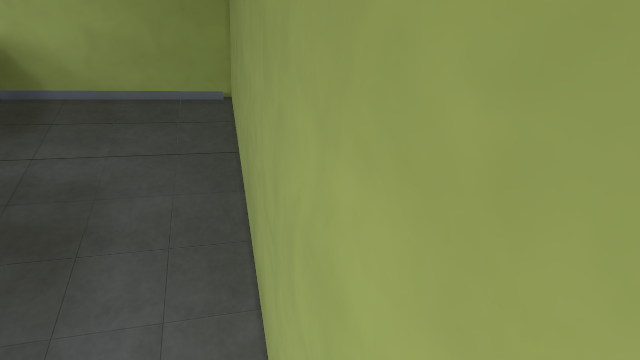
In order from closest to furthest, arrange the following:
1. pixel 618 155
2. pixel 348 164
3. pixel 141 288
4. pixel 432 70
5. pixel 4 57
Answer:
pixel 618 155
pixel 432 70
pixel 348 164
pixel 141 288
pixel 4 57

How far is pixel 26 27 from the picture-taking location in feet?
12.208

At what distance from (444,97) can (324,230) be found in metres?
0.532

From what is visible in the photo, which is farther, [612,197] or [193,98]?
[193,98]

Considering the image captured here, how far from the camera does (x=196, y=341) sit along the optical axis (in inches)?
88.72

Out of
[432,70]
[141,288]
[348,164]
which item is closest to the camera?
[432,70]

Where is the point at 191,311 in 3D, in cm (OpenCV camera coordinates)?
(-81.7, 83.6, 239.9)

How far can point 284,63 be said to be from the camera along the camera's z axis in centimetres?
122.4

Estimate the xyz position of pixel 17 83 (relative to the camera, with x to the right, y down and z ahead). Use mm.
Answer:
(-3223, -1028, 4019)

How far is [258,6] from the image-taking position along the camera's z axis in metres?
1.765

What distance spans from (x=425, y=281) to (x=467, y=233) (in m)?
0.108

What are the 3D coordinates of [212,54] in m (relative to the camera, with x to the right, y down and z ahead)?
(-1.230, -1.435, 4.315)

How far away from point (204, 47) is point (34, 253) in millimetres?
2676

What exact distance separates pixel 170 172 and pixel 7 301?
1.492m

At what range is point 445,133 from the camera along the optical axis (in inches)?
15.45

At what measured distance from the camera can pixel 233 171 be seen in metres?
3.552

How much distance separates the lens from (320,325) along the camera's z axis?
37.60 inches

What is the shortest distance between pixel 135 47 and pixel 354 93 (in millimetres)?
4203

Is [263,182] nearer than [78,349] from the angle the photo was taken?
Yes

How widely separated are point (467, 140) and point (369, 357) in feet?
1.450

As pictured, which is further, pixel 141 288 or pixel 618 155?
pixel 141 288

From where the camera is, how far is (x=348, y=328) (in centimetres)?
73.9

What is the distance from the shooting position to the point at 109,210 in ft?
9.773
